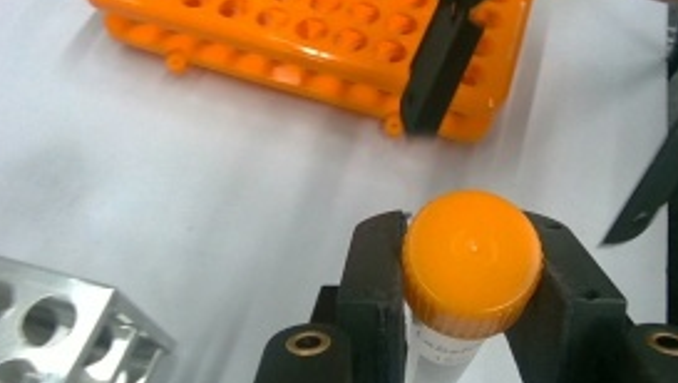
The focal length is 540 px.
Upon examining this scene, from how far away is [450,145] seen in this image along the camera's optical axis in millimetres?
320

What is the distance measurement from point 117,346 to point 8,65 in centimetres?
22.0

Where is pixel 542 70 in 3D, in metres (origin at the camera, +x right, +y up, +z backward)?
(0.135, 0.080, -0.347)

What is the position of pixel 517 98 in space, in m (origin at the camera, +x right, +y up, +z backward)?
(0.114, 0.060, -0.336)

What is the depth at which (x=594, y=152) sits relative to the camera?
31.5 cm

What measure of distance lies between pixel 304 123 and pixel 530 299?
0.255m

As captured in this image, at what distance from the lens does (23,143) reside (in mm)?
327

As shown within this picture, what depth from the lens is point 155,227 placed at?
297 mm

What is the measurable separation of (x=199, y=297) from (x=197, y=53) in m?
0.144

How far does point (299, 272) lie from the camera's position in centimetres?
28.2

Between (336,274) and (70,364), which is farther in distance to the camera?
(336,274)

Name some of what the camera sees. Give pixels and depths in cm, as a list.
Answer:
- orange cap (473, 259): 8.7 cm

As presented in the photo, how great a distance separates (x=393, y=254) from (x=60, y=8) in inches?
14.41

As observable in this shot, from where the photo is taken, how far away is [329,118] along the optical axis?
0.331 meters

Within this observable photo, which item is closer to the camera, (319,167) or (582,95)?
(319,167)

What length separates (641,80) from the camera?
1.122ft

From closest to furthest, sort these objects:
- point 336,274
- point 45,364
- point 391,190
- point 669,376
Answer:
point 669,376
point 45,364
point 336,274
point 391,190

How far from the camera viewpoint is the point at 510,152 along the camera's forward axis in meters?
0.316
